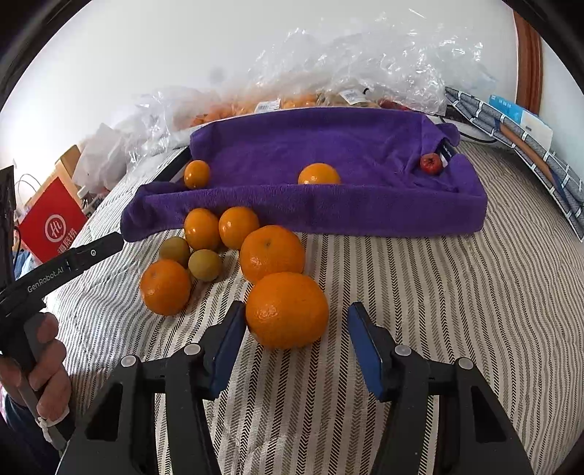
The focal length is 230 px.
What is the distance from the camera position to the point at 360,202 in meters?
0.146

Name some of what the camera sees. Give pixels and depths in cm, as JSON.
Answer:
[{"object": "purple towel-lined tray", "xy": [365, 214], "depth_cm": 15.0}, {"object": "small red fruit", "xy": [431, 163], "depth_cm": 17.8}, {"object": "striped quilt", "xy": [456, 292], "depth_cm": 11.9}, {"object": "large orange", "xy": [287, 310], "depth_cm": 10.0}]

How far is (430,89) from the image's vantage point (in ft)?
0.759

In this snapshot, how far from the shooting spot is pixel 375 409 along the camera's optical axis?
8.7cm

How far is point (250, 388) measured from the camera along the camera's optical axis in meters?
0.104

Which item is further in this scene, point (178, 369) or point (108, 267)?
point (108, 267)

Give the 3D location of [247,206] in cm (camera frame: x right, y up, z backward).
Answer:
(-3.7, 3.2, -16.5)

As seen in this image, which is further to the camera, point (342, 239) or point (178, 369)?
point (342, 239)

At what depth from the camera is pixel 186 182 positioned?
0.225 meters

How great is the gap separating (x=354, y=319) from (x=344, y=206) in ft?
0.258

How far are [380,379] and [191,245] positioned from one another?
6.11 inches

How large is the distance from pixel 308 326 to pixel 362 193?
3.59 inches

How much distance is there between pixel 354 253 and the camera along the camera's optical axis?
0.155 meters

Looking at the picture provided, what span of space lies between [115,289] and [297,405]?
0.198 meters

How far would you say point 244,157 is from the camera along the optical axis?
0.269m

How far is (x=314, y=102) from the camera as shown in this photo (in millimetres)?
339

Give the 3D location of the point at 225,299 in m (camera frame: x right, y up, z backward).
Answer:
(-0.048, -0.035, -0.145)

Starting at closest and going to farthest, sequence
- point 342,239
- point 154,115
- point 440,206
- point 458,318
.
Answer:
point 458,318 < point 440,206 < point 342,239 < point 154,115
